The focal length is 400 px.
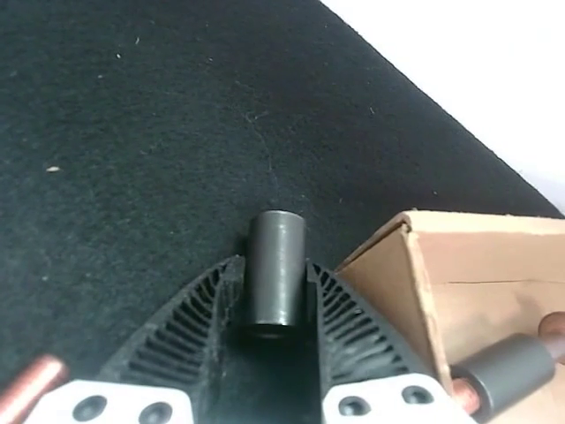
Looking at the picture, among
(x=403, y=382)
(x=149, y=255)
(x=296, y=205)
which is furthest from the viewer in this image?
(x=296, y=205)

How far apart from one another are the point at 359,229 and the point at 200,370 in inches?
3.81

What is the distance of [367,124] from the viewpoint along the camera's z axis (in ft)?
0.643

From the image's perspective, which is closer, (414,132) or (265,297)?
(265,297)

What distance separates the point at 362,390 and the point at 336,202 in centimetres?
9.8

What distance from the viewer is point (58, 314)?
109 mm

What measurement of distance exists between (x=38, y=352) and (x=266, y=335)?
59 mm

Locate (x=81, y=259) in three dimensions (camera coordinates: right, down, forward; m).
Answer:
(-0.058, 0.016, 0.118)

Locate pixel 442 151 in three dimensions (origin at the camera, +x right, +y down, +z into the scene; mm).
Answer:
(85, -28, 208)

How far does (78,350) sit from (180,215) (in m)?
0.050

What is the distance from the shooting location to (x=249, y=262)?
0.124 m

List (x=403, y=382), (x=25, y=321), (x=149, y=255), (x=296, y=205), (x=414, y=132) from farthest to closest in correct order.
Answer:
1. (x=414, y=132)
2. (x=296, y=205)
3. (x=149, y=255)
4. (x=25, y=321)
5. (x=403, y=382)

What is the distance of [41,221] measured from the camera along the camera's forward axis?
119mm

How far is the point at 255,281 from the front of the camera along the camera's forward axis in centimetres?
11.7

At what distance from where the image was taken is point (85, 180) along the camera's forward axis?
13.0 centimetres

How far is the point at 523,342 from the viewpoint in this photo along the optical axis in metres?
0.132

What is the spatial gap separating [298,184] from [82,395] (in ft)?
0.358

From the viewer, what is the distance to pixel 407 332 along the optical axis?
0.350 ft

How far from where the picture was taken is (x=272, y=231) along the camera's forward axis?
0.126m

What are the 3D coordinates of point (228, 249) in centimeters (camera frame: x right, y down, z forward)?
(-1.7, 1.5, 13.8)

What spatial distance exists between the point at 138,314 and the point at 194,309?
27 mm

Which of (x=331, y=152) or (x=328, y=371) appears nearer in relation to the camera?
(x=328, y=371)

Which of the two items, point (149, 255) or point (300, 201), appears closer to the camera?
point (149, 255)
